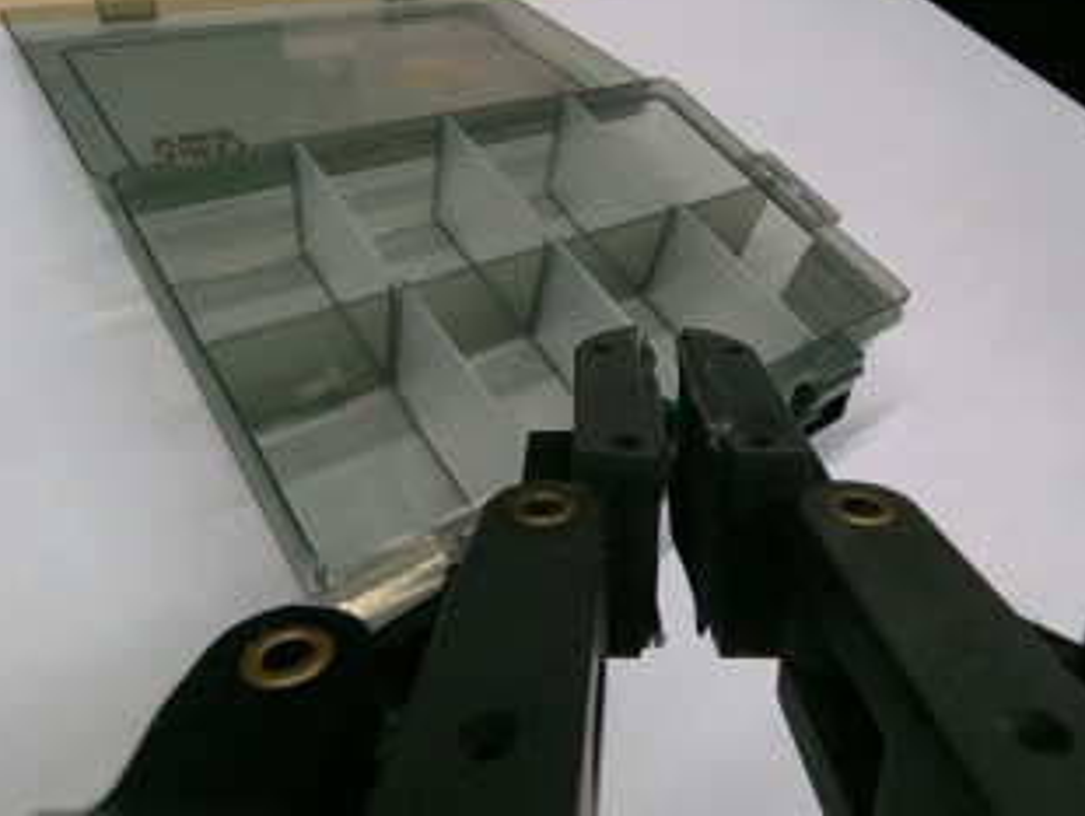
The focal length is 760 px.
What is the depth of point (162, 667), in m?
0.161
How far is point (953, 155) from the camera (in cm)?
40.3
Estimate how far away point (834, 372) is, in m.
0.227
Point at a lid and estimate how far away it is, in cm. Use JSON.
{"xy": [183, 78], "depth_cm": 27.1}
